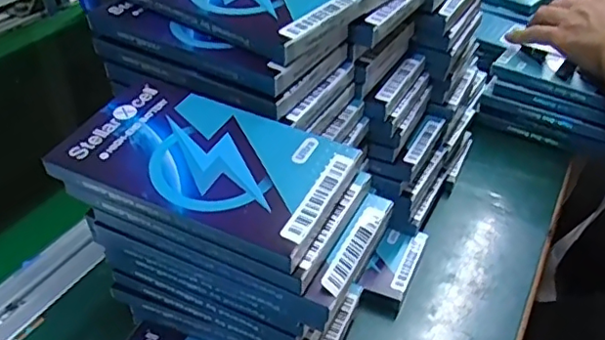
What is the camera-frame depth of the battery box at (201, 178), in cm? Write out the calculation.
Opposite edges: (78, 128), (329, 215)
Actual size across the line of sight ≈ 13.0 cm
Size in the image = sqrt((329 - 78)^2 + (215 - 128)^2) = 266 px
Focal length ≈ 580 px
Distance from the camera = focal length * actual size / size in the image = 580 * 13.0 / 266 = 28.3 cm
